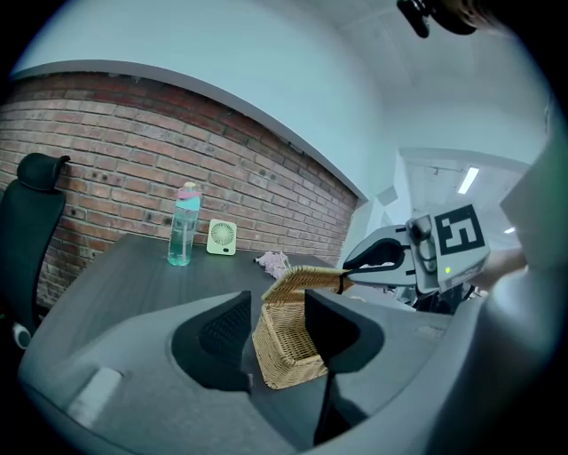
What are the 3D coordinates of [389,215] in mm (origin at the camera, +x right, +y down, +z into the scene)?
(1886, -187, 2013)

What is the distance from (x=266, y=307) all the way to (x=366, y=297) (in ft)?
1.954

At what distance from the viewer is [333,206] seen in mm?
1138

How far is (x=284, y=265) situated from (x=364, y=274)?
401 millimetres

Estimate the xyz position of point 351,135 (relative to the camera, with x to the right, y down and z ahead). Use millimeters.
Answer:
(539, -718, 876)

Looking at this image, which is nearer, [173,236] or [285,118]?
[173,236]

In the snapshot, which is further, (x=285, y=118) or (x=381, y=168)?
(x=381, y=168)

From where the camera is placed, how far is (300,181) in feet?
2.833

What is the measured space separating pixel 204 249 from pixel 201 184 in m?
0.302

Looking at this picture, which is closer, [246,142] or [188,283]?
[188,283]

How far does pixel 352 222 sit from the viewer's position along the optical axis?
1.368m

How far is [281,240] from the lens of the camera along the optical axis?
2.934 ft

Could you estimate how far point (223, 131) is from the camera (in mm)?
530

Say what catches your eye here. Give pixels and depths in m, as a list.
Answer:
- box [287, 346]: 0.228 m
- lid [306, 278]: 0.186 m

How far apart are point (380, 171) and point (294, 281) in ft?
5.089

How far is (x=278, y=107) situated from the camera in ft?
1.704

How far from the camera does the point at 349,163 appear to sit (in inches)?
36.44

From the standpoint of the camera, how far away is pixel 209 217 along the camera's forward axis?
0.602 metres
